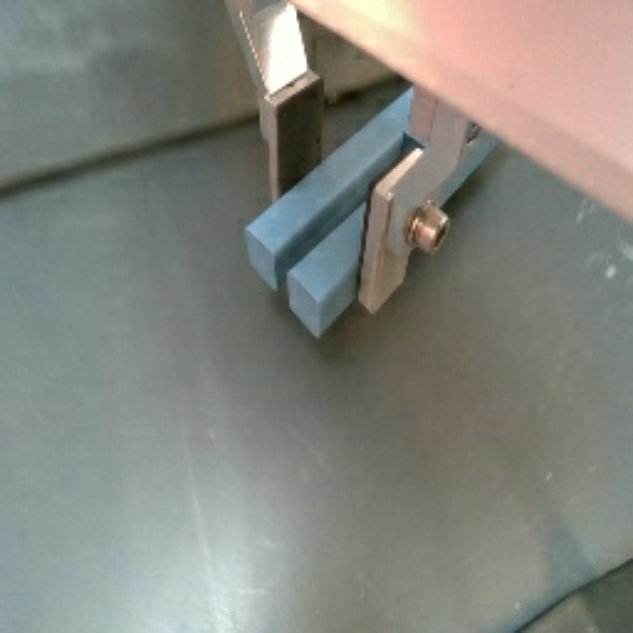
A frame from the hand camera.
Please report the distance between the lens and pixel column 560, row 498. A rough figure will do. 0.13 meters
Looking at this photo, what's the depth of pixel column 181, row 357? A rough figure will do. 0.15 meters
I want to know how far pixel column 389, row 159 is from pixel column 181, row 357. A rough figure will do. 0.11 meters
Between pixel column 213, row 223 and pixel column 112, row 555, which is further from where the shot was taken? pixel column 213, row 223
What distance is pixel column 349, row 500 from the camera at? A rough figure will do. 0.13 meters
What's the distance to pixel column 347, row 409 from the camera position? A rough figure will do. 0.14 meters
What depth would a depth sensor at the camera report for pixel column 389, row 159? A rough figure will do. 0.17 meters
